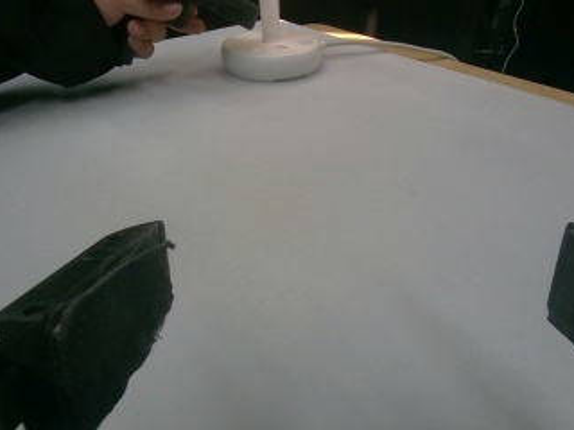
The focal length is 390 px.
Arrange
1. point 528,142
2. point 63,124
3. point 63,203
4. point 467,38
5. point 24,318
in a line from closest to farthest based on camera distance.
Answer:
point 24,318 < point 63,203 < point 528,142 < point 63,124 < point 467,38

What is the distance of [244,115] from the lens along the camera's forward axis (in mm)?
371

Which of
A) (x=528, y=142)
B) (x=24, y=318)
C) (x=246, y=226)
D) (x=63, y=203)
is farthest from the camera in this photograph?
(x=528, y=142)

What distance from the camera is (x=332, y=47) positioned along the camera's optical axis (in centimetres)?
53.3

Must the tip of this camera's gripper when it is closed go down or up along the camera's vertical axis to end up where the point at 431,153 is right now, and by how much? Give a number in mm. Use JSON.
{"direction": "up", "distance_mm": 57}

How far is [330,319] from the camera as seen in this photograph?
0.189m

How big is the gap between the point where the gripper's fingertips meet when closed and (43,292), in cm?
7.3

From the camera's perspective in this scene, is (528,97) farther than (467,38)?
No

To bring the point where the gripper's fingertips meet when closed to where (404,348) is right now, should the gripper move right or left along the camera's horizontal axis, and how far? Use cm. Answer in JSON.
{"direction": "right", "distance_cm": 3.6}

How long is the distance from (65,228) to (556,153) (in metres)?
0.365

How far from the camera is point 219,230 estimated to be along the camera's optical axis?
24.6 centimetres

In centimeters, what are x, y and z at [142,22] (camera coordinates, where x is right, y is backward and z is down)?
(-13.8, -38.6, -18.6)

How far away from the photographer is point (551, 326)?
0.176 metres

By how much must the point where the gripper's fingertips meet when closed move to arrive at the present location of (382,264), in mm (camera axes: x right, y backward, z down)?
(36, -105, 21)

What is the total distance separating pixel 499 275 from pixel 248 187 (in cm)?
17.1

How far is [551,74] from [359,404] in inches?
64.38

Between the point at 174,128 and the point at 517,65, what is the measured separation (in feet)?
5.446

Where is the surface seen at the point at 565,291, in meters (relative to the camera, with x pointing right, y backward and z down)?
(0.061, -0.080, 0.017)

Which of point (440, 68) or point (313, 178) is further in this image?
point (440, 68)

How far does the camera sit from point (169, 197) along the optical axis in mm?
275

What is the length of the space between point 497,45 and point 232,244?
1.773 meters

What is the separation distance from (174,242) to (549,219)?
236mm

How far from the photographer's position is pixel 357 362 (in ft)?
0.560

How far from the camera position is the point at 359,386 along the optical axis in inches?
6.38

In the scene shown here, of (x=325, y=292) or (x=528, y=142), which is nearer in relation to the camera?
(x=325, y=292)

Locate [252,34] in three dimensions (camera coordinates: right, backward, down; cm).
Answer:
(-4.2, -47.7, -21.9)

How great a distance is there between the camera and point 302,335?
183 millimetres
